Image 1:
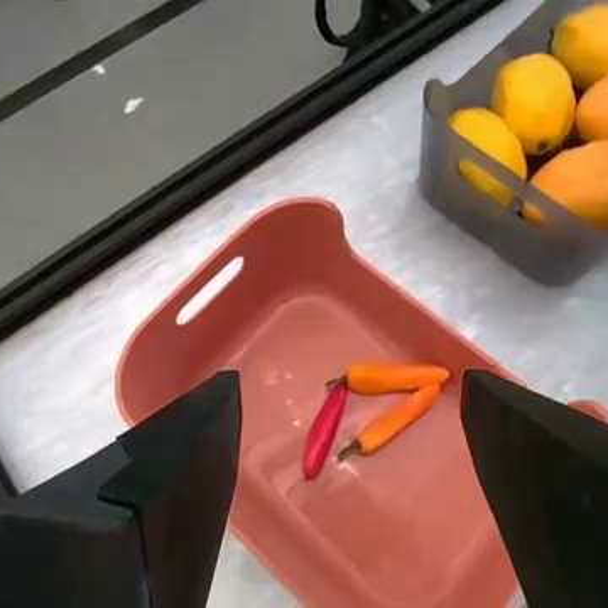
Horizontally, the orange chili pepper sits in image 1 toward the right.
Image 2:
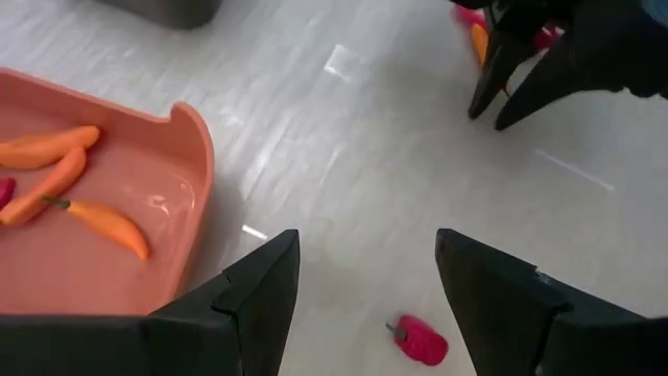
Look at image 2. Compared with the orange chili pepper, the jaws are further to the right in the image.
